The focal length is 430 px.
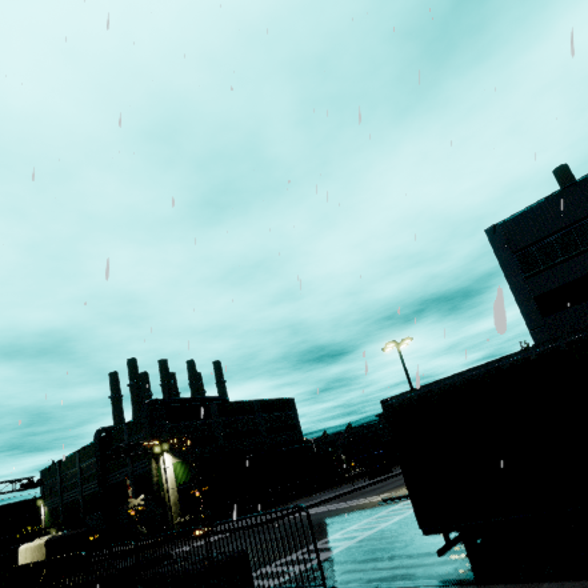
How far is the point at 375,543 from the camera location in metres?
14.7

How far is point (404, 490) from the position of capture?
2756 centimetres

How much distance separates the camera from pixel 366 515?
22.5m

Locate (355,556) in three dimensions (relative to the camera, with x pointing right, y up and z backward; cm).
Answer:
(208, -890, -1347)

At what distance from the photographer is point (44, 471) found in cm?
7437

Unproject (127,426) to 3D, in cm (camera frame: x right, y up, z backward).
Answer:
(-2221, -1821, -5668)

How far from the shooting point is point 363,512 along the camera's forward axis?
78.6 feet

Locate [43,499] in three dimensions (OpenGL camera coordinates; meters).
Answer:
(-43.46, -36.37, -72.94)

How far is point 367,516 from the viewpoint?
21882 millimetres

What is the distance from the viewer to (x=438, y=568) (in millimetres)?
9821

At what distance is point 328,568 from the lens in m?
12.8

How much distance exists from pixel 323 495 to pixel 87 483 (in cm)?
3718

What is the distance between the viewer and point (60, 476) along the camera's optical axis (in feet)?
228
